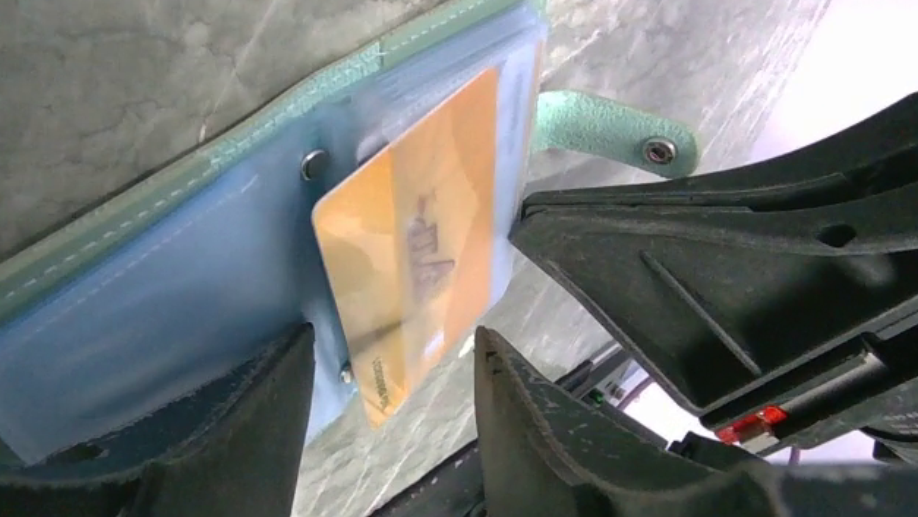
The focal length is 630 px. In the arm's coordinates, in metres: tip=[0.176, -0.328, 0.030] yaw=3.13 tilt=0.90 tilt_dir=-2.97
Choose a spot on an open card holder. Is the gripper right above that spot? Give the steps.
Open card holder: pixel (90, 303)
Where the gripper would land: (382, 332)
Error right in the picture ≈ -0.053 m
Error up in the picture ≈ 0.043 m
Picture right, in the arm's axes = (cos(yaw), sin(yaw)) = (cos(3.13), sin(3.13)) = (-1.000, 0.012)
Picture up, in the arm's axes = (-sin(yaw), cos(yaw)) = (-0.012, -1.000)
Move = error right × picture right + error up × picture up = -0.053 × (-1.000, 0.012) + 0.043 × (-0.012, -1.000) = (0.052, -0.044) m
Goal = tip + move = (0.176, -0.328) + (0.052, -0.044) = (0.228, -0.372) m
Distance to move = √(0.052² + (-0.044)²) = 0.068 m
Lined up (within 0.02 m)? 0.068 ≥ 0.02, so no
